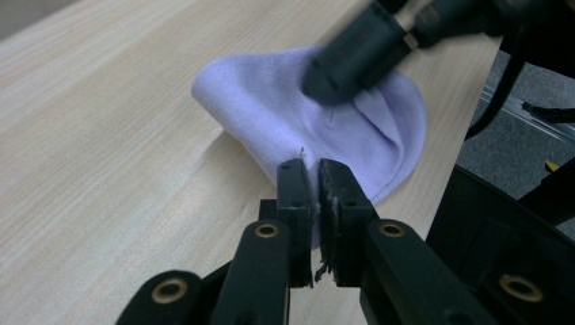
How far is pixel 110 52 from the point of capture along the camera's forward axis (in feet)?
0.53

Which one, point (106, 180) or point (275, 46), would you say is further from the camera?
point (275, 46)

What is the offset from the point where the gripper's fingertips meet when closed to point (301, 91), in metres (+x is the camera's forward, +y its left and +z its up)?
(0.031, 0.003, 0.042)

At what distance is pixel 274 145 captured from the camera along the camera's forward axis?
101mm

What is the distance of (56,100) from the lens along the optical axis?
0.14m

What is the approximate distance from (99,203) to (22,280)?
1.42 inches

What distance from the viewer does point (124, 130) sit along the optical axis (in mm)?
143

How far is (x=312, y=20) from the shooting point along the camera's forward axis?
20.4cm

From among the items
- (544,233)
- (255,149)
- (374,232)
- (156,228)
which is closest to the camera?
(374,232)

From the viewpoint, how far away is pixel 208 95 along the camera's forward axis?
0.345 feet

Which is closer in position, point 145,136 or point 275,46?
point 145,136

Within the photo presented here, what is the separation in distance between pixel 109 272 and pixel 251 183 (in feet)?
0.22

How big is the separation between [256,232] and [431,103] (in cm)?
16.4

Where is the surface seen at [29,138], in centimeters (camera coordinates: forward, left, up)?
(13.3, 11.8, 1.1)

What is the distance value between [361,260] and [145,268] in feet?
0.29

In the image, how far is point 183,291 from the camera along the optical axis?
55 millimetres

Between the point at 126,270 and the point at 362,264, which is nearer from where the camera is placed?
the point at 362,264

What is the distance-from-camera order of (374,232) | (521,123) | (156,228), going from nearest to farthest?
1. (374,232)
2. (156,228)
3. (521,123)

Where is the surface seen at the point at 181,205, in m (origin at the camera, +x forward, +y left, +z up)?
(0.132, 0.048, -0.019)

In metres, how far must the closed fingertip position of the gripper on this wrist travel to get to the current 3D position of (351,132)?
0.05

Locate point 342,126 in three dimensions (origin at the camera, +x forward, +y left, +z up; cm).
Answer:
(14.9, -2.8, 1.8)

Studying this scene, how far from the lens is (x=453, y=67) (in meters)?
0.21

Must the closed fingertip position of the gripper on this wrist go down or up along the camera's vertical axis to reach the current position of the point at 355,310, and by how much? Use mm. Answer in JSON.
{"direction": "down", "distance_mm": 55}

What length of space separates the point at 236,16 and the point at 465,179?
36.3cm

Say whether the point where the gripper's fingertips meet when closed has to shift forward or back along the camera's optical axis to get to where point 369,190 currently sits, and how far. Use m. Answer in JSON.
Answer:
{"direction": "forward", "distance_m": 0.025}

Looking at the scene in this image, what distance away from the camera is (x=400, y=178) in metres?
0.15

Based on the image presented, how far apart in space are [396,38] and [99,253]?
5.97 inches
